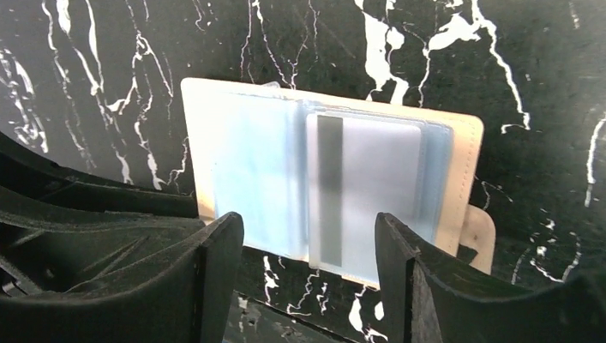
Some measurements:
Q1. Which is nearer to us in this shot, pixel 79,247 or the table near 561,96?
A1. Going with the table near 561,96.

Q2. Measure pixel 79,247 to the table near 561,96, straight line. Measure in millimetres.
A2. Straight line: 221 mm.

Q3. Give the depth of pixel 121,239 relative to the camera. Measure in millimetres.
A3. Somewhere near 196 mm.

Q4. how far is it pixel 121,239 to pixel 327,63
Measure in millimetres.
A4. 137 mm

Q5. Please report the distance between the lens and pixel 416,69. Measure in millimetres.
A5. Looks like 154 mm.

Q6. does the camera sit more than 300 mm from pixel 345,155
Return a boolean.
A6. False

